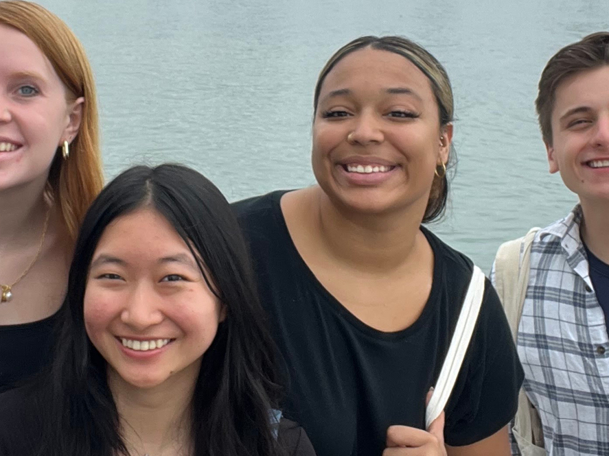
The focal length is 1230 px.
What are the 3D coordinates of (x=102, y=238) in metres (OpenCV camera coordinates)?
(-0.44, 0.02, 2.66)

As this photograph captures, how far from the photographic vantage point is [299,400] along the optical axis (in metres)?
2.97

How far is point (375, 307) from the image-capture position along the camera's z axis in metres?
3.13

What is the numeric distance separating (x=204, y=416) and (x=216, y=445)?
0.08 meters

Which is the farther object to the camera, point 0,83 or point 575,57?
point 575,57

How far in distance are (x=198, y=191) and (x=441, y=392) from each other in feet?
2.79

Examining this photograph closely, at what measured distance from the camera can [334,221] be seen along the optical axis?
3.22m

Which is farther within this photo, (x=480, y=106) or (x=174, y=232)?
(x=480, y=106)

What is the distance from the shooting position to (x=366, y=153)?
10.3 feet

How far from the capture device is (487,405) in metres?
3.23

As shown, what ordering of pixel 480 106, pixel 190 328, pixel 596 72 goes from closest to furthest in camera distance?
pixel 190 328, pixel 596 72, pixel 480 106

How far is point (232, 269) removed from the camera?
2.67 m

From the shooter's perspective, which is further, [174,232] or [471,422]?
[471,422]

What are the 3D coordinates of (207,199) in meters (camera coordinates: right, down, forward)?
(-0.21, -0.06, 2.69)

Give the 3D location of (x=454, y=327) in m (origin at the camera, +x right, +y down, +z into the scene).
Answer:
(0.38, 0.25, 3.18)

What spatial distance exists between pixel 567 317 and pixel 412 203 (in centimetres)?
69

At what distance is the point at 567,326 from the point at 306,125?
23.2 metres

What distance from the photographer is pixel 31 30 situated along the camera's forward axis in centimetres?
312

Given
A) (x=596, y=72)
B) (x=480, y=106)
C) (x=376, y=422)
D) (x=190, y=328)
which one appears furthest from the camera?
(x=480, y=106)

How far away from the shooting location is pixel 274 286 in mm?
3095

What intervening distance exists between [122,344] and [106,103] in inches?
1069

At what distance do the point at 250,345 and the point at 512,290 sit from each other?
4.19ft

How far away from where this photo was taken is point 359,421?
10.1 feet
